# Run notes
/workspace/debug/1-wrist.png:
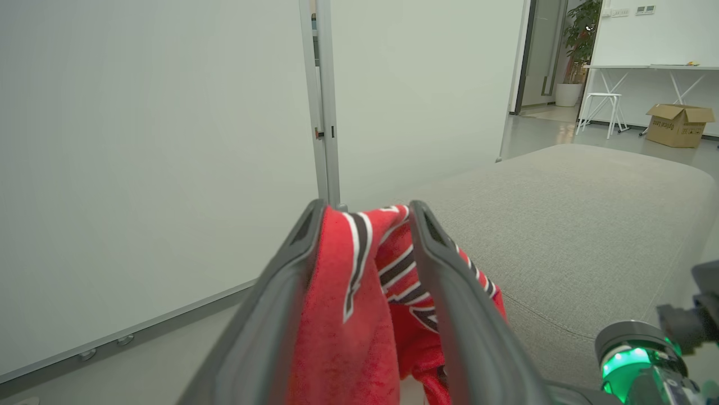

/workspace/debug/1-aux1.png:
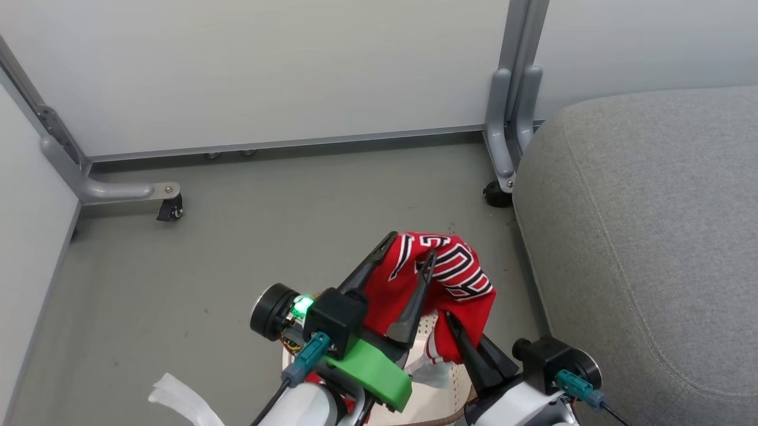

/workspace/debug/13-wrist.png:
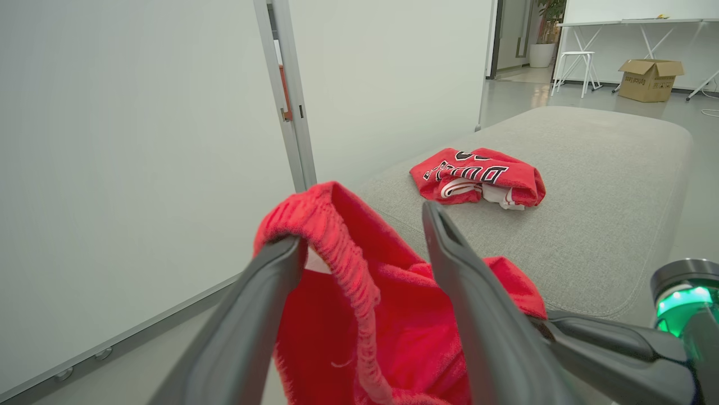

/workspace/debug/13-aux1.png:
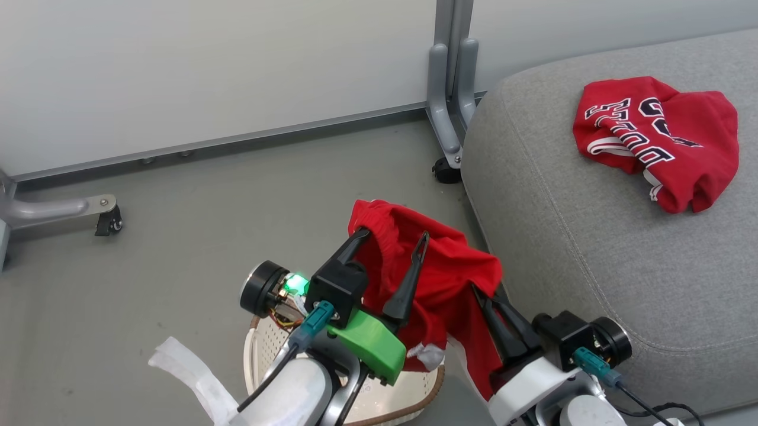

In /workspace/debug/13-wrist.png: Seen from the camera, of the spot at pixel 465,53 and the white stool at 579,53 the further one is the white stool at 579,53.
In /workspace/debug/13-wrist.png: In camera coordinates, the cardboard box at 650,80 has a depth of two hundred sixteen centimetres.
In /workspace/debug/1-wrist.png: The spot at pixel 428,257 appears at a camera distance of eight centimetres.
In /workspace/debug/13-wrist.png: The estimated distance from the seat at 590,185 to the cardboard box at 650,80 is two hundred seventy-four centimetres.
